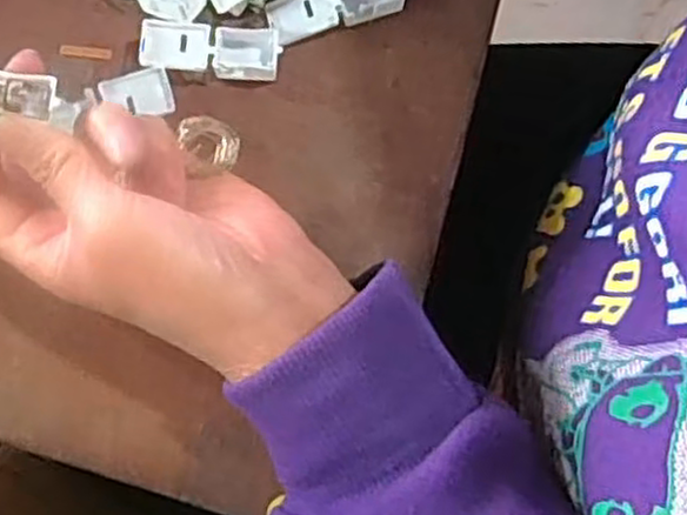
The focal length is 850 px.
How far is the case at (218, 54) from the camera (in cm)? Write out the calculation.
Edge pixels: (138, 46), (279, 56)
Real span ≈ 5.7 cm
Span in pixels = √((279 − 138)² + (56 − 46)²) = 141 px
Depth = focal length × real span ÷ span in pixels = 850 × 5.7 ÷ 141 = 34.4 cm
